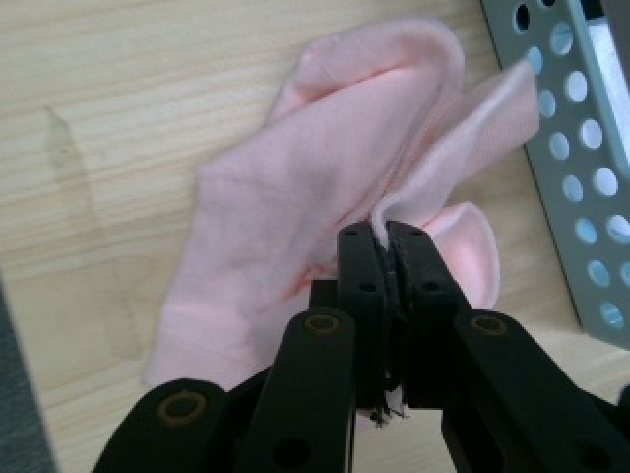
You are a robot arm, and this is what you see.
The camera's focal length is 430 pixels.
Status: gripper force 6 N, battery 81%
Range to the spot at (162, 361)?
5.8 inches

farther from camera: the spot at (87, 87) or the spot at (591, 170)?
The spot at (87, 87)

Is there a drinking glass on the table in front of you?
No, there isn't.

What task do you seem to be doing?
I seem to be picking up or handling a piece of pink fabric on a wooden surface.

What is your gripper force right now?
6 N

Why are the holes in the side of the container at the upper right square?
The holes in that container are round, not square.

